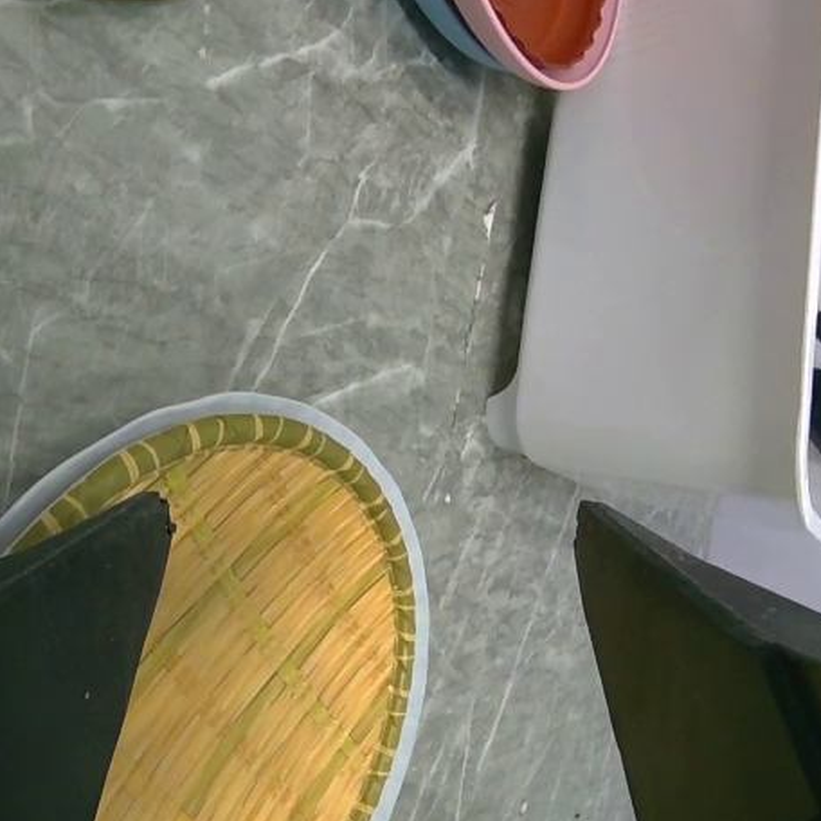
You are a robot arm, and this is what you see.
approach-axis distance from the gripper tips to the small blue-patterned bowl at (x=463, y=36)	10.8 inches
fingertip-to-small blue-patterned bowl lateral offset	1.3 inches right
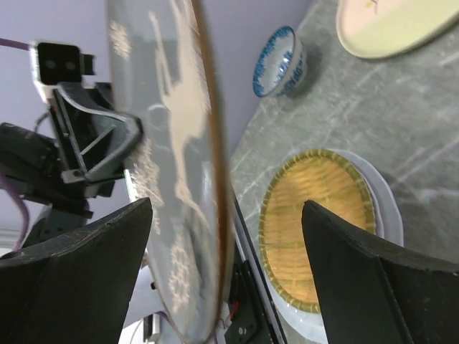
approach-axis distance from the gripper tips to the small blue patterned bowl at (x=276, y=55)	15.7 inches
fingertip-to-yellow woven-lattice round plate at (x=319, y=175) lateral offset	4.0 inches right
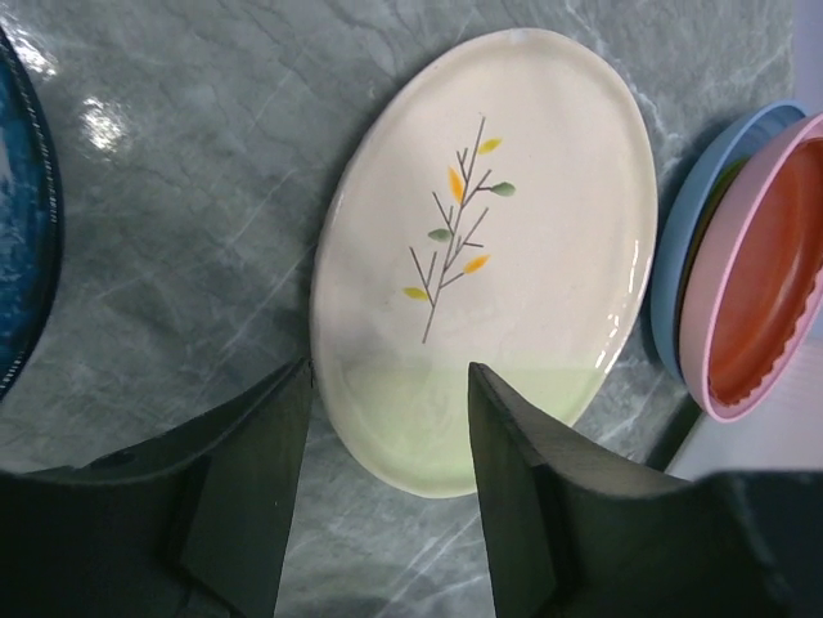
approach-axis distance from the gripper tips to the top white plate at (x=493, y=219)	3.5 inches
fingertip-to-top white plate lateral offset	1.6 inches right
